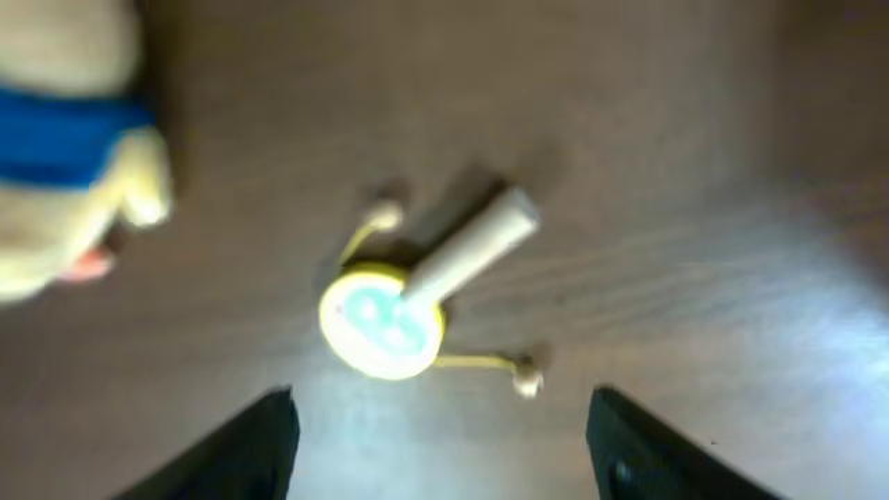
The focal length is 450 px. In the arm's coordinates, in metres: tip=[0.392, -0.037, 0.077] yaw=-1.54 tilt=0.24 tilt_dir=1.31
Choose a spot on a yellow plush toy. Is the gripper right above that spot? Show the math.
Yellow plush toy: pixel (85, 168)
Where the gripper would land: (494, 259)
Gap right in the image ≈ -0.134 m
Gap up in the image ≈ 0.035 m
Image right, in the arm's axes = (cos(yaw), sin(yaw)) = (cos(-1.54), sin(-1.54)) = (0.031, -1.000)
Image up, in the arm's axes = (-sin(yaw), cos(yaw)) = (1.000, 0.031)
Move = gap right · image right + gap up · image up = -0.134 · (0.031, -1.000) + 0.035 · (1.000, 0.031) = (0.031, 0.135) m
Target = tip + move = (0.392, -0.037) + (0.031, 0.135) = (0.423, 0.098) m
Length of the move = √(0.031² + 0.135²) = 0.139 m
Lined up (within 0.02 m)? 0.139 ≥ 0.02, so no
